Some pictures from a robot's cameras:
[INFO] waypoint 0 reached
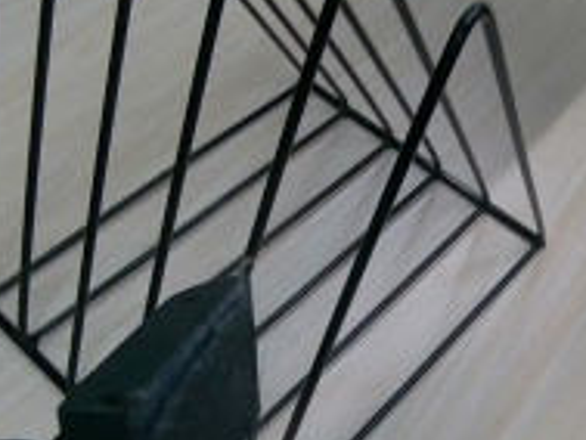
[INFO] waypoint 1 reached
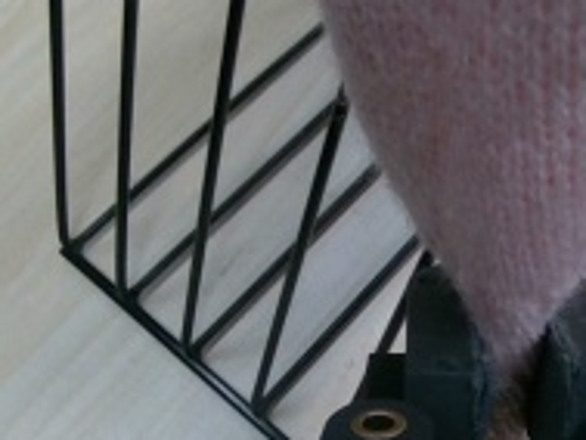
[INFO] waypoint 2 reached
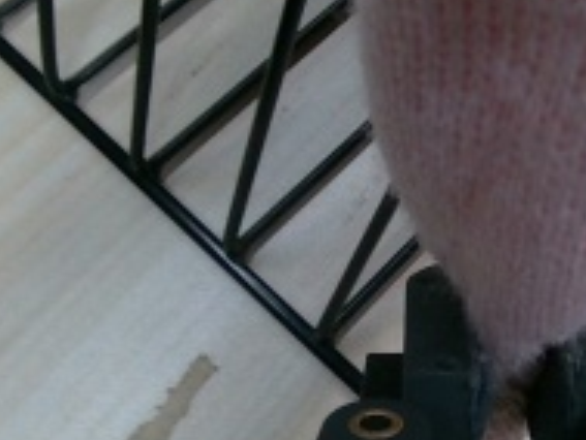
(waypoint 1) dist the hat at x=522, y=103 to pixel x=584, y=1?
1.2 centimeters
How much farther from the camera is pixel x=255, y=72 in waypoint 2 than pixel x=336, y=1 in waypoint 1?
12.2 centimeters
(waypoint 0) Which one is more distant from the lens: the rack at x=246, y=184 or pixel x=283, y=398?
The rack at x=246, y=184
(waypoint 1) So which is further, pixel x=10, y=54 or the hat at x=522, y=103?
Pixel x=10, y=54
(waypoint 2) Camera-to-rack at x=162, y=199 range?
18.3 centimeters
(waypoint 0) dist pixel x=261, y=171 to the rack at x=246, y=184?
1.0 centimeters
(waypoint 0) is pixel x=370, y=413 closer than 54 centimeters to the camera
Yes
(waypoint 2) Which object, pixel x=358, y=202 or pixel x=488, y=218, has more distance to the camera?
Pixel x=358, y=202
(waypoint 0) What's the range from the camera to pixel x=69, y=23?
42.8 centimeters
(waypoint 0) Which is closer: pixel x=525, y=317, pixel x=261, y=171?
Pixel x=525, y=317
